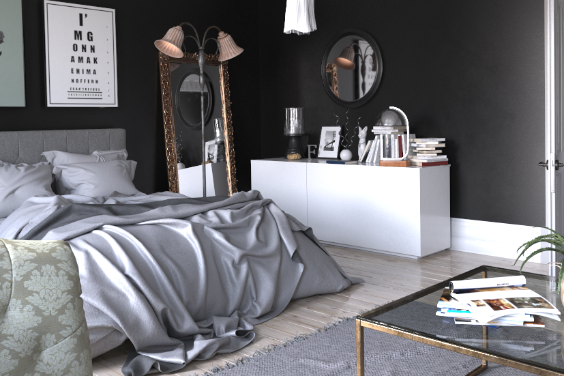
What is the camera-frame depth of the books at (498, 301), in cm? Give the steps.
Edges: (450, 282), (560, 313)
Actual size across the view ≈ 44.2 cm
Size in pixels = √((560 - 450)² + (313 - 282)²) = 114 px
Focal length ≈ 600 px
Distance = focal length × actual size / size in pixels = 600 × 44.2 / 114 = 232.6 cm
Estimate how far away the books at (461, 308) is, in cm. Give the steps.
Edges: (441, 294), (527, 291)
Actual size across the view ≈ 33.9 cm
Size in pixels = √((527 - 441)² + (294 - 291)²) = 86 px
Distance = focal length × actual size / size in pixels = 600 × 33.9 / 86 = 236.5 cm
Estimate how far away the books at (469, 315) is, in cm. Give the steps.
Edges: (436, 312), (532, 316)
Actual size across the view ≈ 37.8 cm
Size in pixels = √((532 - 436)² + (316 - 312)²) = 96 px
Distance = focal length × actual size / size in pixels = 600 × 37.8 / 96 = 236.2 cm
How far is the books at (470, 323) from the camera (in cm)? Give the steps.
Edges: (442, 319), (506, 325)
Actual size across the view ≈ 25.3 cm
Size in pixels = √((506 - 442)² + (325 - 319)²) = 64 px
Distance = focal length × actual size / size in pixels = 600 × 25.3 / 64 = 237.2 cm
